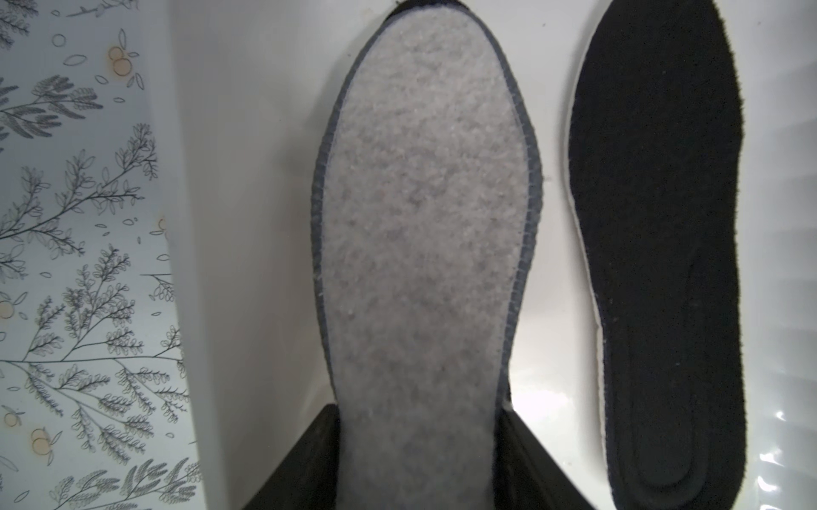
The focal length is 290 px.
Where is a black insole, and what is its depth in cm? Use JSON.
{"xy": [656, 123], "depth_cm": 12.2}
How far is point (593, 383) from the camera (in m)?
0.139
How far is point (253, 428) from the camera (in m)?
0.082
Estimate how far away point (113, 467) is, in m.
0.151
